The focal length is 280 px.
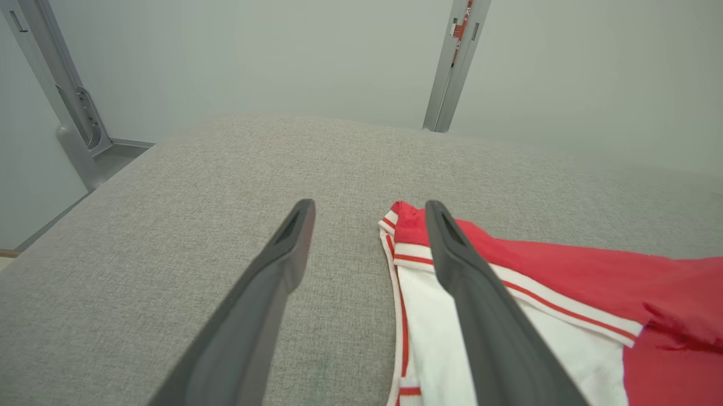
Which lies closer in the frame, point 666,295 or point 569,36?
point 666,295

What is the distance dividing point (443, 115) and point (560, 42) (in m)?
0.29

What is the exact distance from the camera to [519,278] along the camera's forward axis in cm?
21.0

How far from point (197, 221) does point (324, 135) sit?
0.665 feet

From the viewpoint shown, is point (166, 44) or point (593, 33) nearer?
point (593, 33)

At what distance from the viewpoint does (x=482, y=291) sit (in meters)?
0.07

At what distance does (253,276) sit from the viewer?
0.234ft

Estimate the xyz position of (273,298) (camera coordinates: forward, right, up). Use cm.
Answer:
(6.9, -2.3, -2.7)

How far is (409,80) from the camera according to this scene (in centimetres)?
69.0

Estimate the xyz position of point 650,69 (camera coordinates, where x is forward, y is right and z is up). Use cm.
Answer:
(61.6, 68.1, 29.5)

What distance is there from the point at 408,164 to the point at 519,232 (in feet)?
0.46

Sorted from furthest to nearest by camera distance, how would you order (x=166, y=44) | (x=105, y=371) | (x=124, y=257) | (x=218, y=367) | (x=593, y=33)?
1. (x=166, y=44)
2. (x=593, y=33)
3. (x=124, y=257)
4. (x=105, y=371)
5. (x=218, y=367)

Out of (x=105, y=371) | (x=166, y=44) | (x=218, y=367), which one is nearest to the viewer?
(x=218, y=367)

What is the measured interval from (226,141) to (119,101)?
0.72m

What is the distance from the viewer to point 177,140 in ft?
1.19

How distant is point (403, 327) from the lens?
18.0 centimetres

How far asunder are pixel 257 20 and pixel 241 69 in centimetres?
13.1

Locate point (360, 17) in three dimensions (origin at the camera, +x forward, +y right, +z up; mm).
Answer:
(620, -5, 401)

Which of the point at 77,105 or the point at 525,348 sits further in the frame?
the point at 77,105

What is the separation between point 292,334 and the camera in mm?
173

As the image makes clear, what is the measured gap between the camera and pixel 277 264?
7.5cm

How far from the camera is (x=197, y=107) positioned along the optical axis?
779mm

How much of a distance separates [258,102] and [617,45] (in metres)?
0.88
